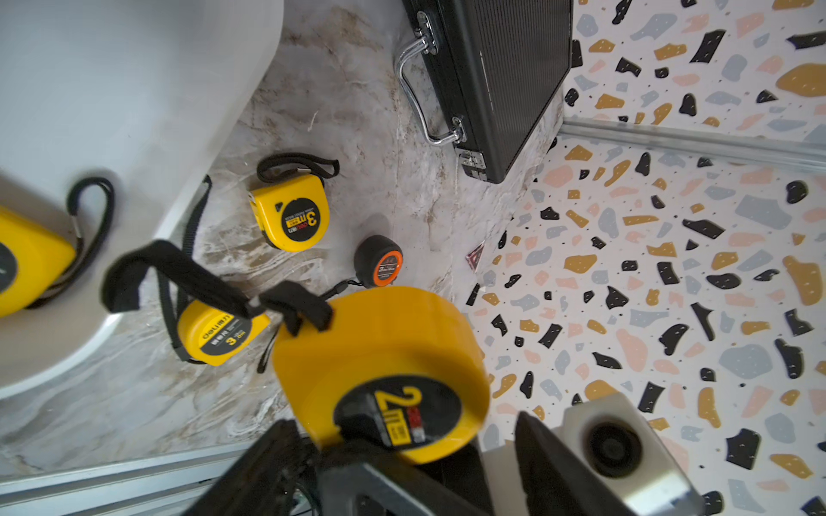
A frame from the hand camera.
* **the tape measure near (291, 210) left-right offset relative to the gripper (millimeters; positive means right):** -95
* **the tape measure near (291, 210) distance from lens (millimeters):** 234
* **vertical error from the tool axis to the tape measure near (291, 210), wrist view (millimeters; use signs: + is up):** 22
